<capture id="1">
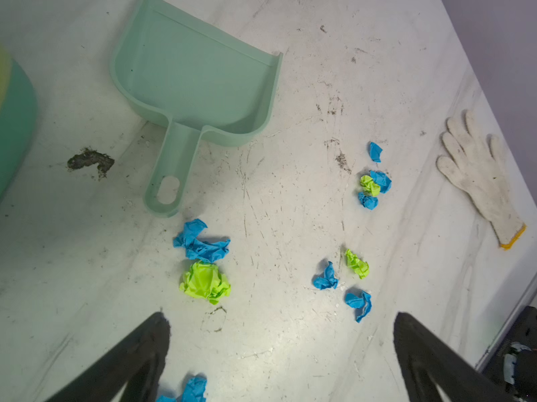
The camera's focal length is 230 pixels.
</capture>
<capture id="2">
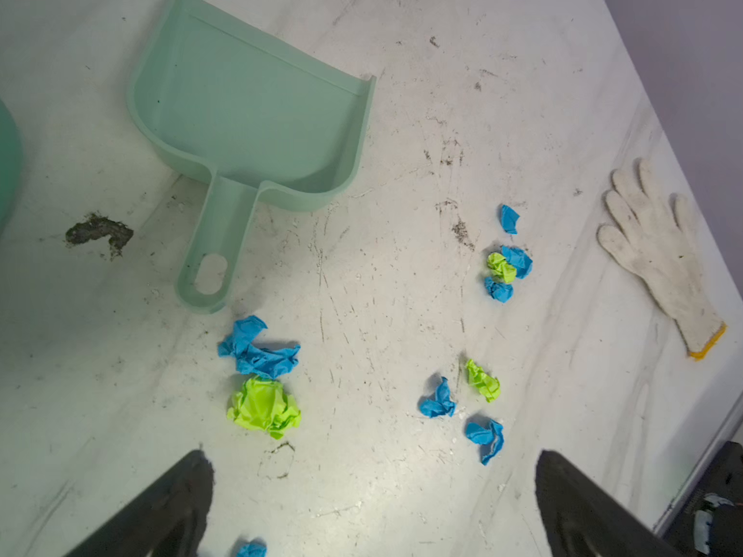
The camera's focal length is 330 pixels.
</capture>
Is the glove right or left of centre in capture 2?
Right.

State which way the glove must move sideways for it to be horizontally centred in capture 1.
Left.

